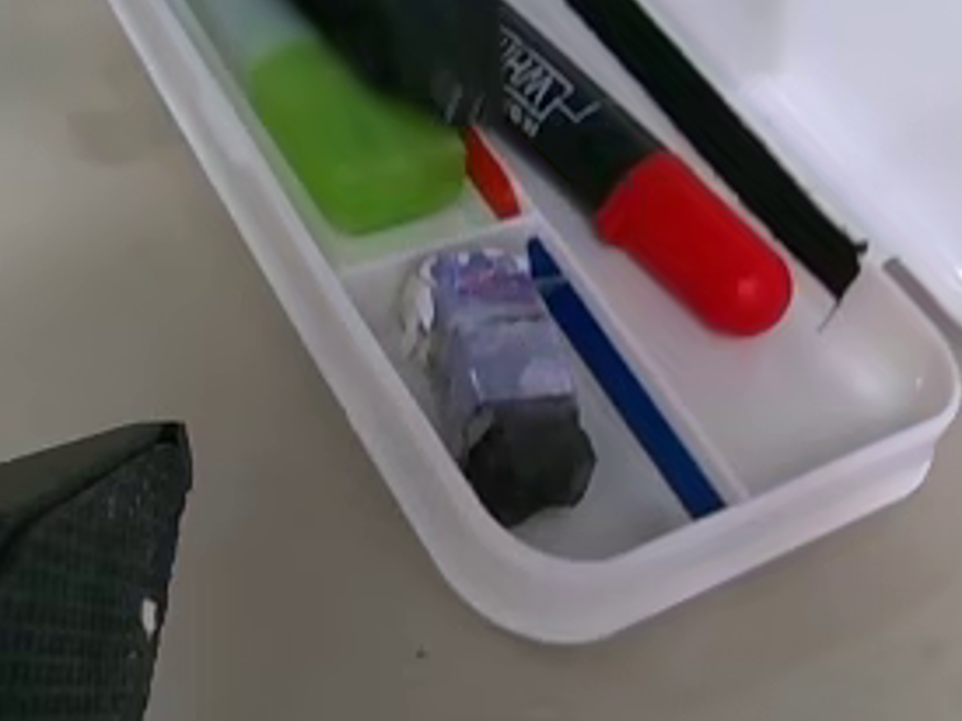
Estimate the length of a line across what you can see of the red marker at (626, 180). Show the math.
Real size ~ 1.5 cm
Opposite edges: (595, 214), (659, 145)
Size in pixels = sqrt((659 - 595)**2 + (214 - 145)**2) = 94 px
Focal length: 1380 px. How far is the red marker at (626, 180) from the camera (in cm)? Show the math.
Distance from the camera = focal length * real size / size in pixels = 1380 * 1.5 / 94 = 22.0 cm
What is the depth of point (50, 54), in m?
0.24
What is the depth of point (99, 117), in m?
0.23
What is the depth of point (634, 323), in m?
0.22
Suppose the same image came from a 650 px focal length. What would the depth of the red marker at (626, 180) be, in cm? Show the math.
Distance from the camera = focal length * real size / size in pixels = 650 * 1.5 / 94 = 10.4 cm
